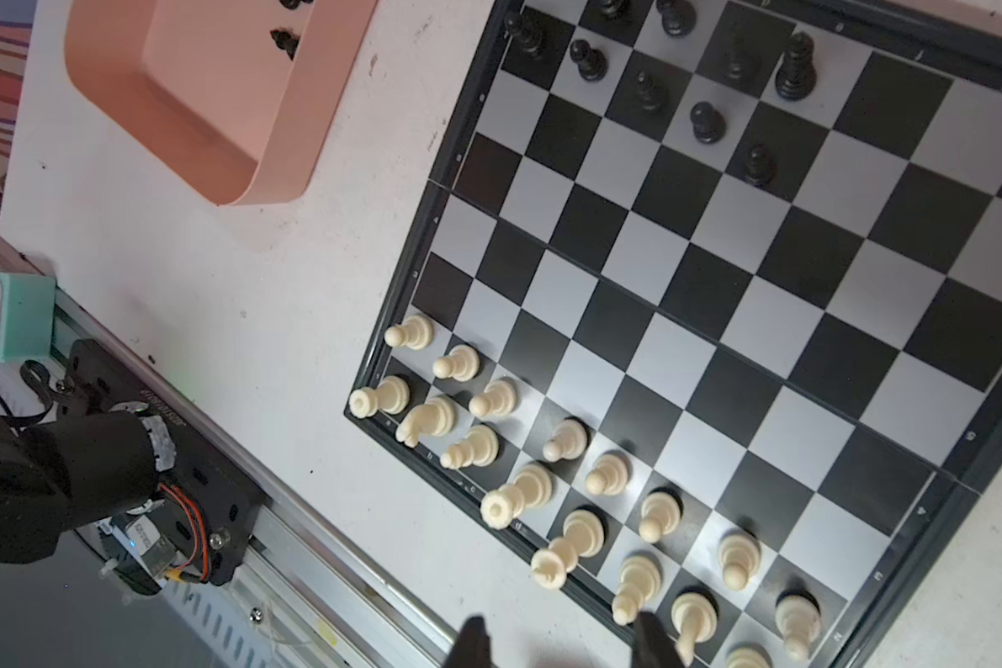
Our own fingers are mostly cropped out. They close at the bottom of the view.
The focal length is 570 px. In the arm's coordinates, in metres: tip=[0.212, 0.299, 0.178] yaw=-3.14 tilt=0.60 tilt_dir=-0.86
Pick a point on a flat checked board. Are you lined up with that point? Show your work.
Flat checked board: pixel (780, 309)
Spot straight below the gripper: (696, 450)
Gap right in the picture ~ 0.031 m
Gap up in the picture ~ 0.053 m
Picture right, in the arm's axes = (cos(yaw), sin(yaw)) = (cos(-3.14), sin(-3.14)) = (-1.000, -0.002)
Picture up, in the arm's axes = (-sin(yaw), cos(yaw)) = (0.002, -1.000)
Move = gap right * picture right + gap up * picture up = 0.031 * (-1.000, -0.002) + 0.053 * (0.002, -1.000) = (-0.031, -0.053) m
Goal = tip + move = (0.212, 0.299) + (-0.031, -0.053) = (0.181, 0.246) m
Distance to move = sqrt((-0.031)**2 + (-0.053)**2) = 0.061 m
Lined up (within 0.02 m)? 0.061 >= 0.02, so no
